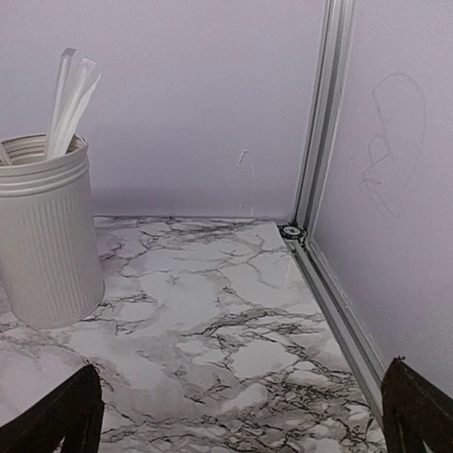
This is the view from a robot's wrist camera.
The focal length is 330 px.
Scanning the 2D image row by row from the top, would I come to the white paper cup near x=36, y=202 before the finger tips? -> yes
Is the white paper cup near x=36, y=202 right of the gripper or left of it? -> left
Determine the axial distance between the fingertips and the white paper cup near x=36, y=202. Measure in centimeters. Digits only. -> 13.0
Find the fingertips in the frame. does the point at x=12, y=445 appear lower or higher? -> lower
